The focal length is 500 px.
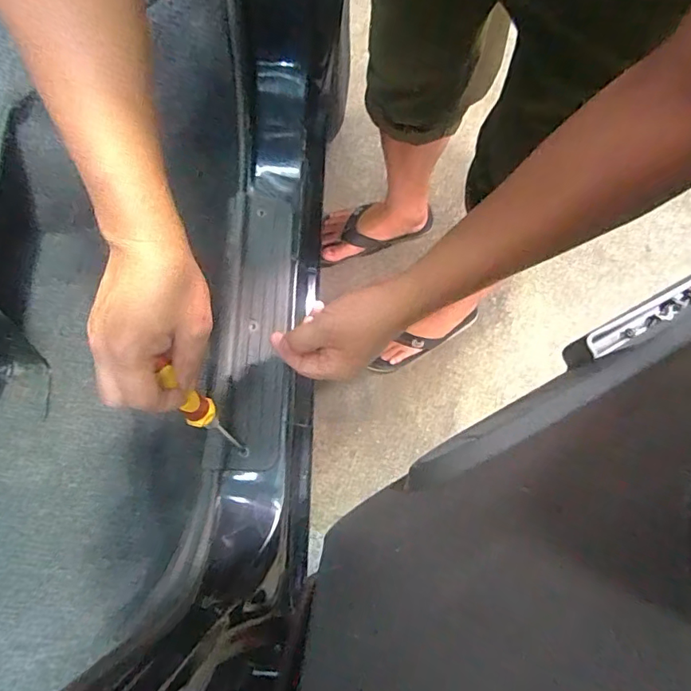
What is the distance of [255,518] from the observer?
0.53 metres

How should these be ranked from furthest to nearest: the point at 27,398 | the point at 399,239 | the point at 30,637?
the point at 399,239 > the point at 27,398 > the point at 30,637

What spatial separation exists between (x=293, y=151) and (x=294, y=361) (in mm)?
311

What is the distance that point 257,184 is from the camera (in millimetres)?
627

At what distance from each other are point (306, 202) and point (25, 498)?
484 mm

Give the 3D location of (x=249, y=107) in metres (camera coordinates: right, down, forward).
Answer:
(-0.121, -0.290, 0.617)

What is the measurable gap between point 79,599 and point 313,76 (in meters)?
0.67

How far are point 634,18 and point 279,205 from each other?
391 mm

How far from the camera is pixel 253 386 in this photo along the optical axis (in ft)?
1.89

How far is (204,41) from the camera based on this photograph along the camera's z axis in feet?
1.85

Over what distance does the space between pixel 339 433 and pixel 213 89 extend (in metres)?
0.66

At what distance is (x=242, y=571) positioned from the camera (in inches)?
19.70

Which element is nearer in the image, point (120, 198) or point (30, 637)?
point (120, 198)

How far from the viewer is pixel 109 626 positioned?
0.52 meters

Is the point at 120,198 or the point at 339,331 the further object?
the point at 339,331

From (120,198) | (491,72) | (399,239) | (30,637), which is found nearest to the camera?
(120,198)

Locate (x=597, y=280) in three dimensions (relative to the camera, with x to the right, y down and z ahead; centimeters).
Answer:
(54.8, -14.2, 113.5)

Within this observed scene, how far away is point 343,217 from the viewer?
1183 millimetres

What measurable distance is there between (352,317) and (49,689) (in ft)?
1.62

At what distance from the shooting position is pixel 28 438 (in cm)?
55.8

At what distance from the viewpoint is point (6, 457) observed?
55.1 cm

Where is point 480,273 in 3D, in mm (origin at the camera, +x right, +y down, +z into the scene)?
(105, -56, 405)

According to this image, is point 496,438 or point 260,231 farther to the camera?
point 260,231
